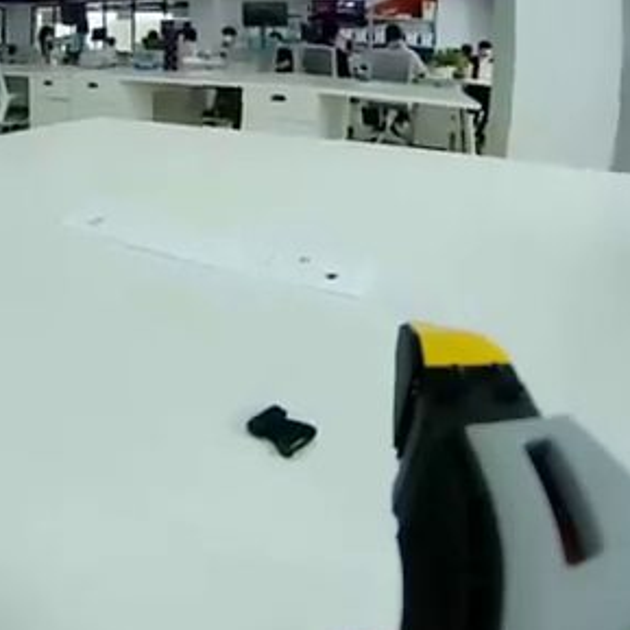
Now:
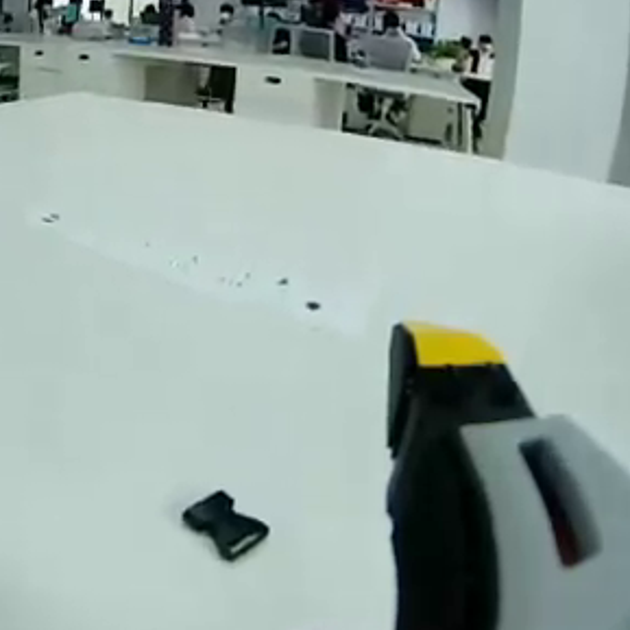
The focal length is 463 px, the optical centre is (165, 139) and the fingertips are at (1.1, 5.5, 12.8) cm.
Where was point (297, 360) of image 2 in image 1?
[320, 318]
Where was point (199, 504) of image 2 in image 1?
[257, 417]
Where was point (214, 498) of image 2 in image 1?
[269, 411]
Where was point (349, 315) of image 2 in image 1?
[364, 277]
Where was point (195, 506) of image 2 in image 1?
[253, 419]
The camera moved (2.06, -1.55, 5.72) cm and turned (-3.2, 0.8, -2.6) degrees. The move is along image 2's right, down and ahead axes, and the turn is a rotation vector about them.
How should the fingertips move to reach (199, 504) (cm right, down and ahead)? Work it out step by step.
Same point in image 1: (257, 417)
Lens distortion: too large to triangulate
Depth ≈ 13.4 cm
Right of the camera ≈ 1.3 cm
Down from the camera ≈ 13.8 cm
From the fingertips = (right, down, depth) - fingertips = (1.3, 13.8, 13.4) - (1.1, 5.5, 12.8) = (0.2, 8.3, 0.6) cm
Would the fingertips close on that exact spot? no
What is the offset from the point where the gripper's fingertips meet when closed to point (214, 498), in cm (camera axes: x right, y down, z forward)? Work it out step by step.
Same point in image 1: (269, 411)
Lens distortion: too large to triangulate
Depth ≈ 13.6 cm
Right of the camera ≈ 1.9 cm
Down from the camera ≈ 13.7 cm
From the fingertips = (right, down, depth) - fingertips = (1.9, 13.7, 13.6) - (1.1, 5.5, 12.8) = (0.8, 8.2, 0.8) cm
Would the fingertips close on that exact spot? no
